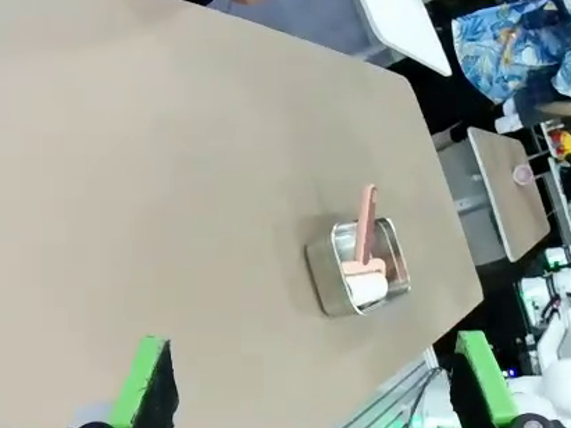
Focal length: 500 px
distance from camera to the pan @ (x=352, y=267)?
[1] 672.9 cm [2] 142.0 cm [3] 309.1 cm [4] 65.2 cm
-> 4
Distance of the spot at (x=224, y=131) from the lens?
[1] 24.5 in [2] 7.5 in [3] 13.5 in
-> 1
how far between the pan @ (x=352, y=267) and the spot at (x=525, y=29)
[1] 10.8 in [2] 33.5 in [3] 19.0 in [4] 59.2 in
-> 4
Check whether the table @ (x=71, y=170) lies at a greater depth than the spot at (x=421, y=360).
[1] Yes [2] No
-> 2
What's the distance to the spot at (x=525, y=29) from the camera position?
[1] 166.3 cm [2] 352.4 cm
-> 1
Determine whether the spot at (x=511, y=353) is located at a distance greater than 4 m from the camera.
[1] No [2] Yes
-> 1
